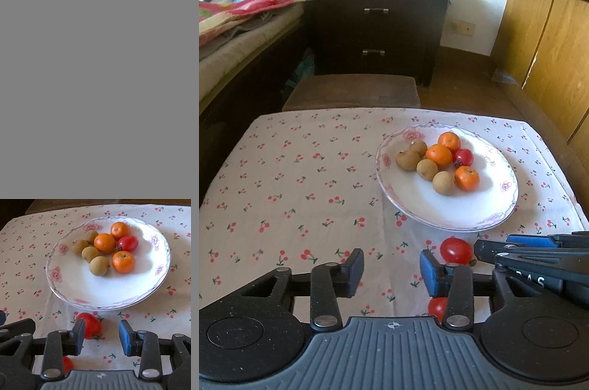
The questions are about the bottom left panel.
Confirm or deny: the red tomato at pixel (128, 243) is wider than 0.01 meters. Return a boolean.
True

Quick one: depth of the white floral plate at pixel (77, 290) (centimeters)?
24.2 centimeters.

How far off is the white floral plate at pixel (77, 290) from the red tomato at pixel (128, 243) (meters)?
0.105 meters.

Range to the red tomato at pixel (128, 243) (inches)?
9.9 inches.

